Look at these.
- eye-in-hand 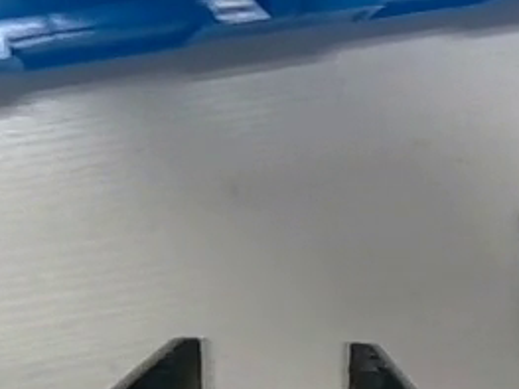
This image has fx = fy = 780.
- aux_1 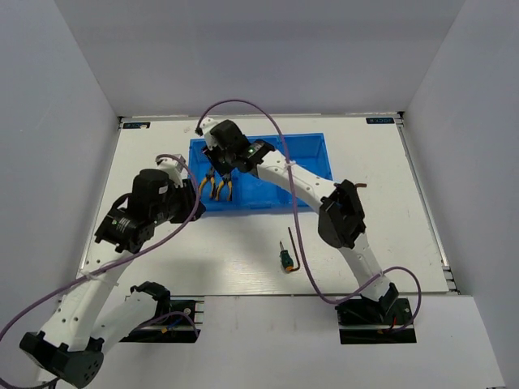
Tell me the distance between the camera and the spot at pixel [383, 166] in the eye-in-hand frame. 0.393 meters
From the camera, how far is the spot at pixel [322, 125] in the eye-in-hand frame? 0.384 meters
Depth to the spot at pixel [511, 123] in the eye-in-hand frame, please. 0.418 meters
